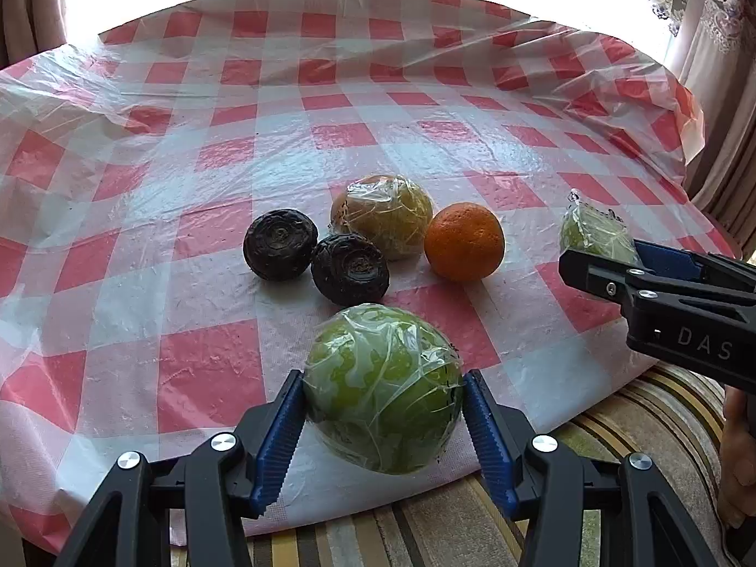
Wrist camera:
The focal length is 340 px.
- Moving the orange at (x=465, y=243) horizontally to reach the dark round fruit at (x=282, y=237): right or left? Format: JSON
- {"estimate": "left"}
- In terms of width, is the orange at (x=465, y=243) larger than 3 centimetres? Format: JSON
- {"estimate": true}
